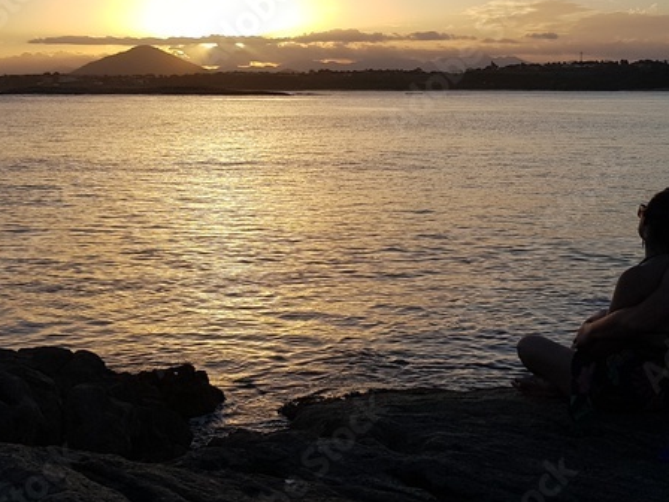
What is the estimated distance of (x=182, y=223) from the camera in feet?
106

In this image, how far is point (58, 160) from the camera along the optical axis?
204ft

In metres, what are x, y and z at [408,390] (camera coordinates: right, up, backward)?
(0.74, -1.39, -10.90)

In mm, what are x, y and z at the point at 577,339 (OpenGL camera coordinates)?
(1913, -699, -8543)

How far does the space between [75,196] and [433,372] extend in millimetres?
28411

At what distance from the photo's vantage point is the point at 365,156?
213 feet

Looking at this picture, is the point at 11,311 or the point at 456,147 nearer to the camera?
the point at 11,311

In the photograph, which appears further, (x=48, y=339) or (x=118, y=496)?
(x=48, y=339)

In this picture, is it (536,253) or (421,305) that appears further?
(536,253)

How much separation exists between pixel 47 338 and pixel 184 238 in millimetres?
12260

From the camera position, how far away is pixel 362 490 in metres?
7.48

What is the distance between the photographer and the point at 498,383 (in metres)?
13.4

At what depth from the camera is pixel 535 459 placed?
7754mm

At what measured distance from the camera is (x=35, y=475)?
7013mm

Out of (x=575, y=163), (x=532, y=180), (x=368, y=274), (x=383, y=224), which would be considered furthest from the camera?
(x=575, y=163)

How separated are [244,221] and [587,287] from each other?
47.6ft

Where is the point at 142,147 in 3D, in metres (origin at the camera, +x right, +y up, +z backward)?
(-13.98, 7.60, -79.73)

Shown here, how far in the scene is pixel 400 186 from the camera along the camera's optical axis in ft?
143

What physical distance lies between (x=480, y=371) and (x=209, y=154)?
58404mm

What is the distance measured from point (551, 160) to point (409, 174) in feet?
37.1

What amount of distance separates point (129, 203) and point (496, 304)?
2187 cm

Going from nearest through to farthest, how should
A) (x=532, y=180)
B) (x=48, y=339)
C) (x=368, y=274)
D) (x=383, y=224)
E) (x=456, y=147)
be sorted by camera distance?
(x=48, y=339) → (x=368, y=274) → (x=383, y=224) → (x=532, y=180) → (x=456, y=147)

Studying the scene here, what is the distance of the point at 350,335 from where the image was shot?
53.6 ft
